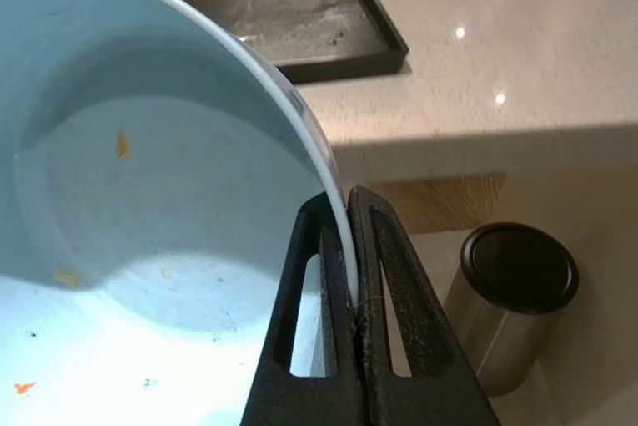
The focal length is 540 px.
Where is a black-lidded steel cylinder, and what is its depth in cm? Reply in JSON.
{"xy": [512, 290], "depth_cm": 92.1}
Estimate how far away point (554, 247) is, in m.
0.979
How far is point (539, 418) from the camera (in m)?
1.074
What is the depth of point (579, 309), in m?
0.987
